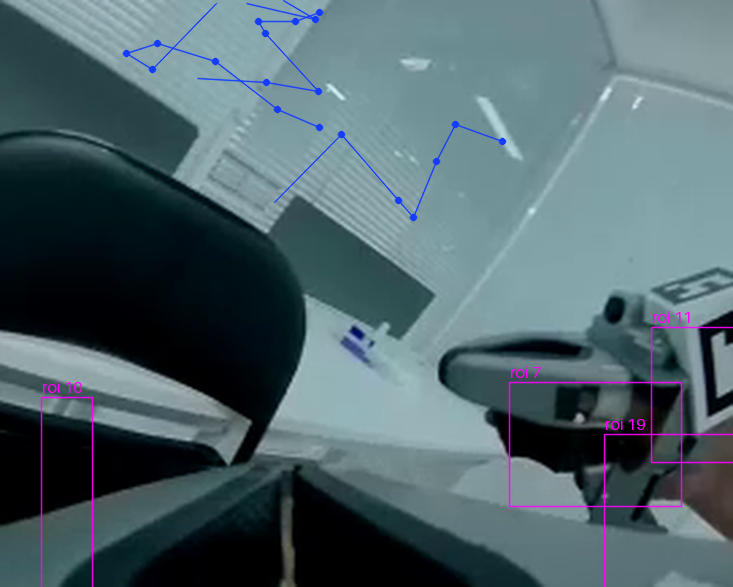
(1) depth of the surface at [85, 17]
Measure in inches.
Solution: Approx. 22.0 inches
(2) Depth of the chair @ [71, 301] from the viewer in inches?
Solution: Approx. 11.6 inches
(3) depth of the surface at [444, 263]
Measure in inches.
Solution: Approx. 62.5 inches
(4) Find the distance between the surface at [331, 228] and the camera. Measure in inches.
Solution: Approx. 45.4 inches
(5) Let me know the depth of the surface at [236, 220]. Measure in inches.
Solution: Approx. 14.8 inches
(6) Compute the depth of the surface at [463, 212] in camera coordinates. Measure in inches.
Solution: Approx. 59.4 inches
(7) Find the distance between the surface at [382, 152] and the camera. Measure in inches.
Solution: Approx. 45.6 inches
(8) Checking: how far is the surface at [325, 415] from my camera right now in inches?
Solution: Approx. 25.3 inches
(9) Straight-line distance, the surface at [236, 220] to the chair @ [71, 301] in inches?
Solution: Approx. 6.8 inches
